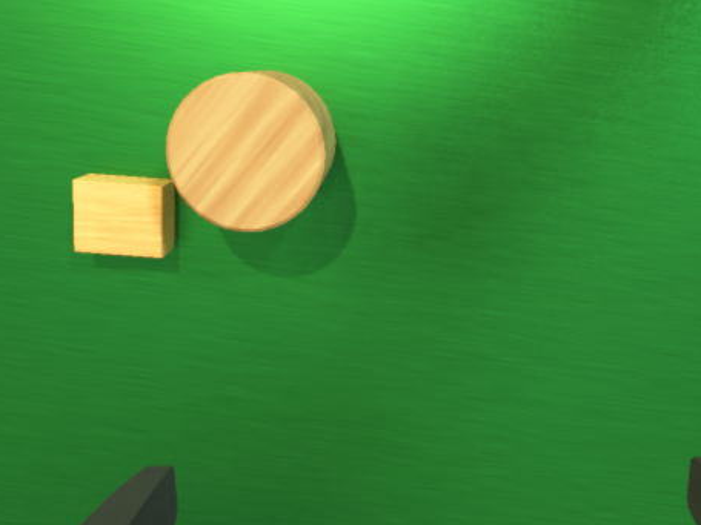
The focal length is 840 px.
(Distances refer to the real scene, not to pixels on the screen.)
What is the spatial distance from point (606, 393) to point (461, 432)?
56 millimetres

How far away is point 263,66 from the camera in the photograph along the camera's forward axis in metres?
0.292

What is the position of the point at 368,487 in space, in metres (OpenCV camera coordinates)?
(0.007, 0.088, 0.327)

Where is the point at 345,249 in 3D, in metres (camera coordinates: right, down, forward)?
(-0.002, -0.005, 0.306)

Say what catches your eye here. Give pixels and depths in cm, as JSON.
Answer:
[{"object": "block", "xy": [123, 215], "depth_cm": 29.0}, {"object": "cylinder", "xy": [249, 149], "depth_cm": 25.2}]

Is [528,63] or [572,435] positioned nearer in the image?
[528,63]

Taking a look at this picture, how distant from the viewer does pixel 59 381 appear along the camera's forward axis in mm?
324

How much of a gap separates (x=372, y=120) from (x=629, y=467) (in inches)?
6.48

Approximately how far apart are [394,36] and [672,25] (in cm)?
9.4

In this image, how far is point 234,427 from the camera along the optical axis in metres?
0.324

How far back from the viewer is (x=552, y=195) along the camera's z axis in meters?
0.297

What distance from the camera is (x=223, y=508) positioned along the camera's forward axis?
0.333 meters

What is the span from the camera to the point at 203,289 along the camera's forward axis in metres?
0.312

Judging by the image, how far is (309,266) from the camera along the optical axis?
308 mm

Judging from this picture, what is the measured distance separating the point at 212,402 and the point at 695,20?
22.0cm

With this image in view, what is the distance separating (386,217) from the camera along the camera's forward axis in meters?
0.302
